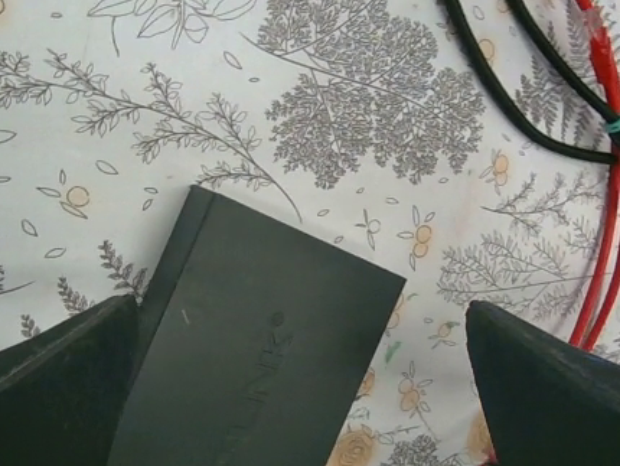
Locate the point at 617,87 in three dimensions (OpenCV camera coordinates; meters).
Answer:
(0.165, -0.078, 0.303)

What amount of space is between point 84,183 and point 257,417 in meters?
0.111

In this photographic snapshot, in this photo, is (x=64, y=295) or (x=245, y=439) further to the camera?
(x=245, y=439)

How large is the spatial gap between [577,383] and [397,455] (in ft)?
0.780

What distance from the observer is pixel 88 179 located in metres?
0.199

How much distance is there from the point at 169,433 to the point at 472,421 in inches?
7.82

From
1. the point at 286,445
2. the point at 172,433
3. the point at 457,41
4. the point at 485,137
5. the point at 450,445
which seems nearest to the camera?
the point at 172,433

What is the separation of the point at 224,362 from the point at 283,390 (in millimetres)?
31

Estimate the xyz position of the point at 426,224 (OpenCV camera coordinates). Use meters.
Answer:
(0.058, -0.004, 0.284)

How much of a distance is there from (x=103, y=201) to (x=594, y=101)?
0.258 meters

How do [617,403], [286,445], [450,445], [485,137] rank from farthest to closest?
1. [450,445]
2. [485,137]
3. [286,445]
4. [617,403]

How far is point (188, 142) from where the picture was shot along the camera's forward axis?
0.215 meters

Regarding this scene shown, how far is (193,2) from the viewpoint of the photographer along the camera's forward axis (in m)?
0.206

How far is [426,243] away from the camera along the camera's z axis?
28.6 cm

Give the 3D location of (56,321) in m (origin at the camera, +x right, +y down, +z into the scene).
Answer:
(-0.092, 0.032, 0.203)

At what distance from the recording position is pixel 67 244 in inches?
7.86

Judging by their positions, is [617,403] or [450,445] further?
[450,445]

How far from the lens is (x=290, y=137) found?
0.774ft

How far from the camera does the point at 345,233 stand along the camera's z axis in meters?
0.260

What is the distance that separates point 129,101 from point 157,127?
0.53 inches

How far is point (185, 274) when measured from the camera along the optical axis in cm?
19.8

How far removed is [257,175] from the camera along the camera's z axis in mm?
232

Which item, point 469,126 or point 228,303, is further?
point 469,126
